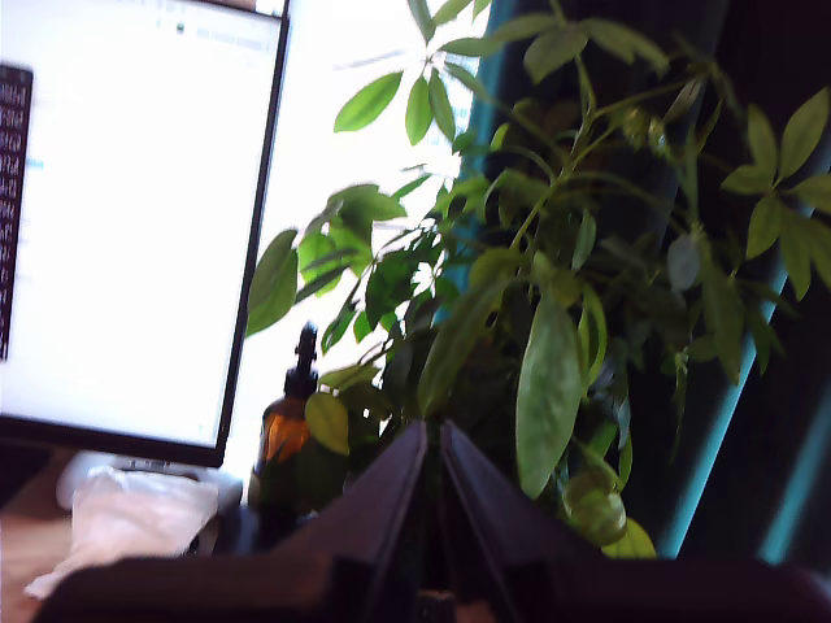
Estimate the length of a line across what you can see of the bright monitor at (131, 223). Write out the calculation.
Real size ≈ 15.8 cm
Opposite edges: (20, 208), (258, 241)
Size in pixels = √((258 - 20)² + (241 - 208)²) = 240 px
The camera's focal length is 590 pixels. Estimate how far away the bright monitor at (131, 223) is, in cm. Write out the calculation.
Distance = focal length · real size / size in pixels = 590 · 15.8 / 240 = 38.8 cm
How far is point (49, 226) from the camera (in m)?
0.405
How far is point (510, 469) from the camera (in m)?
0.458
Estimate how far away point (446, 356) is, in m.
0.260
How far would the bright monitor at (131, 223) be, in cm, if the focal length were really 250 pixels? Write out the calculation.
Distance = focal length · real size / size in pixels = 250 · 15.8 / 240 = 16.5 cm
